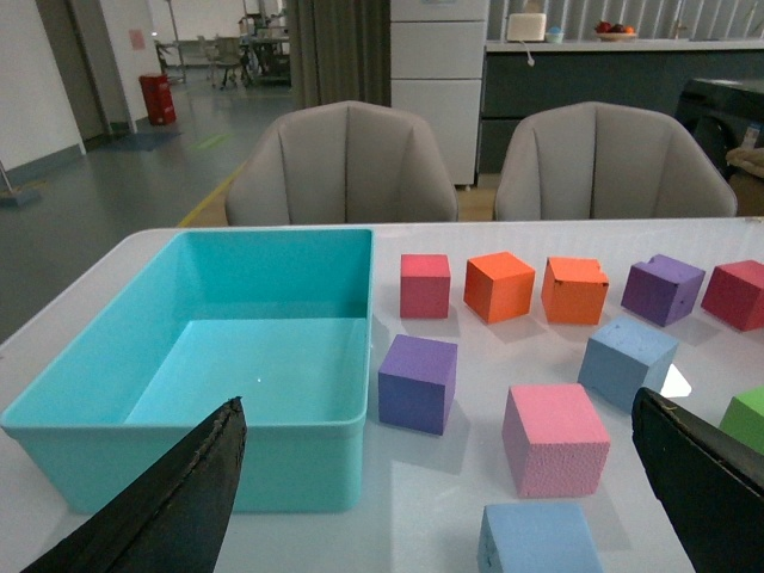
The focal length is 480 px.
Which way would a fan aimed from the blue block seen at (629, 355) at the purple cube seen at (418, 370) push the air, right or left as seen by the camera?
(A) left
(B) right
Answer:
A
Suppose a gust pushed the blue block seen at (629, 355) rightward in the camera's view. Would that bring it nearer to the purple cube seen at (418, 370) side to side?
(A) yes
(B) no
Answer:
B
